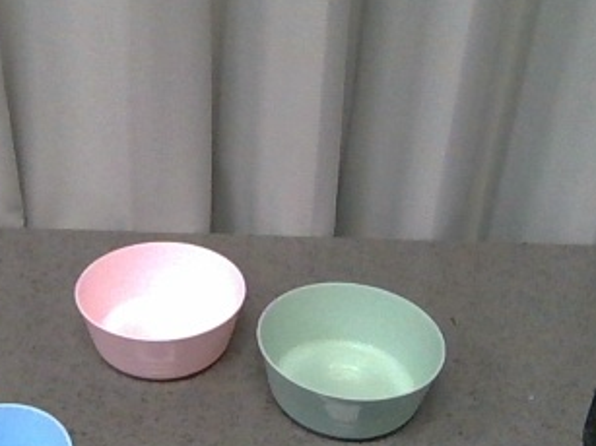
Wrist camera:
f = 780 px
Estimate how far from the lens point x=459, y=138 is. Answer: Roughly 68.7 cm.
How far does the camera sit from point x=111, y=415? Answer: About 48.9 cm from the camera.
Quick one: depth of point x=575, y=14? Answer: Point x=575, y=14 sits about 66.3 cm away.
What is the distance between the camera and point x=371, y=227? Answer: Roughly 74.7 cm.
Which lies at the greater depth: point x=66, y=18 or point x=585, y=177? Answer: Point x=585, y=177 is more distant.
